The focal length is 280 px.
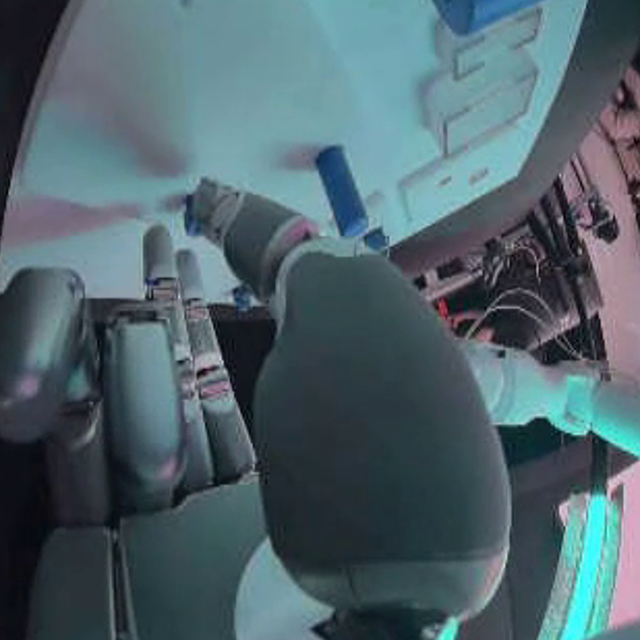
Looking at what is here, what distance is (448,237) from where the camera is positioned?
19.17 inches

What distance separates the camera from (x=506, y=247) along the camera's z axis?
1.215m

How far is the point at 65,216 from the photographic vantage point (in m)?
0.096

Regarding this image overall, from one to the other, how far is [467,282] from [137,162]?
1815 millimetres

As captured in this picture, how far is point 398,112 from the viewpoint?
5.81 inches

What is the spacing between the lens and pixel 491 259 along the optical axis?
1.379m

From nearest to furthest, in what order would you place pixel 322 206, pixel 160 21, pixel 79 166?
pixel 160 21 < pixel 79 166 < pixel 322 206

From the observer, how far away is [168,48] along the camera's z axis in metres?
0.066

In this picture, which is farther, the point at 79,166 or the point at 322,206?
the point at 322,206

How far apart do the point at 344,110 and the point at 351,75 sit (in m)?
0.019

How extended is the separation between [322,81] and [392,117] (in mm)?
58

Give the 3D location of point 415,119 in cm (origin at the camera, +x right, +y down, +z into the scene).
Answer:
(6.4, -10.0, 15.7)

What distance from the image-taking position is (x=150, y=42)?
6.1 cm

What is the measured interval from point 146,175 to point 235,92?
54 millimetres

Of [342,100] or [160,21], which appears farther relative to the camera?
[342,100]

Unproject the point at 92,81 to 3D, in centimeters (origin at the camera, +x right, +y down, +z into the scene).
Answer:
(-7.2, -6.6, 5.8)

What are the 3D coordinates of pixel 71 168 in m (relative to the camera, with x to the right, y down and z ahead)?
(-0.102, -0.053, 0.078)

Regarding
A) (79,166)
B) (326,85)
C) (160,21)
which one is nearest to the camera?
(160,21)

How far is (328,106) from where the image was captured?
125mm

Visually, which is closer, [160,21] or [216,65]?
[160,21]

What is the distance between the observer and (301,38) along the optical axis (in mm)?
87

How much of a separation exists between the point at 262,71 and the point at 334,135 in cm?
6.1

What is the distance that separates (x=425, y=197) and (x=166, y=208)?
9.22 inches
